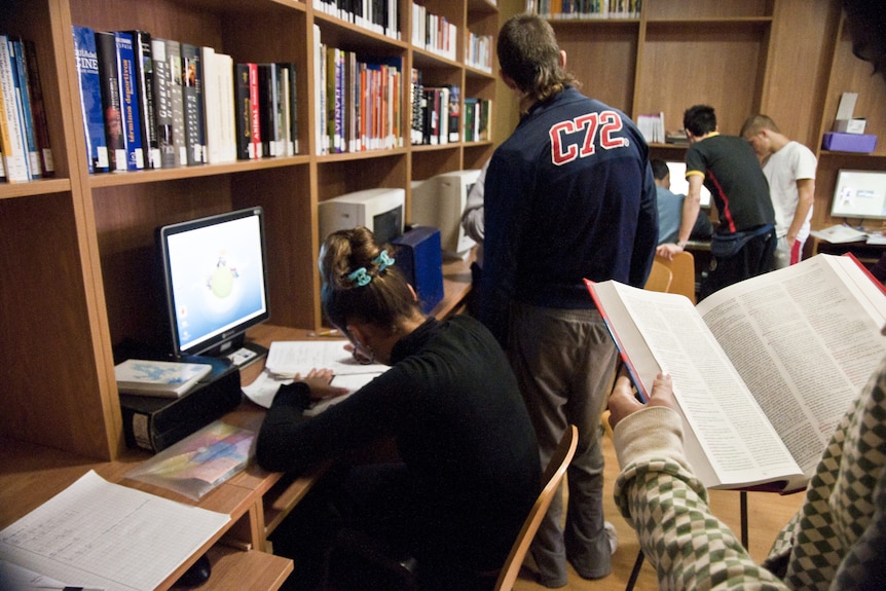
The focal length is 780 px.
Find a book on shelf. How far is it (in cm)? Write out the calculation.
Position in the image: (90, 98)
Edge pixels: (82, 27), (100, 172)
Span in pixels = sqrt((100 - 82)^2 + (172 - 27)^2) = 146 px
Actual span ≈ 29.7 cm
Distance from the camera = focal length * actual span / span in pixels = 780 * 29.7 / 146 = 158.7 cm
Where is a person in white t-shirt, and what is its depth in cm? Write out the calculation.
Position in the image: (784, 184)
Edge pixels: (770, 117), (799, 261)
Span in pixels = sqrt((799 - 770)^2 + (261 - 117)^2) = 147 px
Actual span ≈ 78.1 cm
Distance from the camera = focal length * actual span / span in pixels = 780 * 78.1 / 147 = 414.4 cm
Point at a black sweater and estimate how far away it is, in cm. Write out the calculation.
Position in the image: (432, 434)
Edge pixels: (280, 393), (539, 469)
Span in pixels = sqrt((539 - 280)^2 + (469 - 393)^2) = 270 px
Actual span ≈ 60.3 cm
Distance from the camera = focal length * actual span / span in pixels = 780 * 60.3 / 270 = 174.2 cm
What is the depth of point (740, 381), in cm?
136.1
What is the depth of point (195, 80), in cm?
185.9
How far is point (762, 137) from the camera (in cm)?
418.1
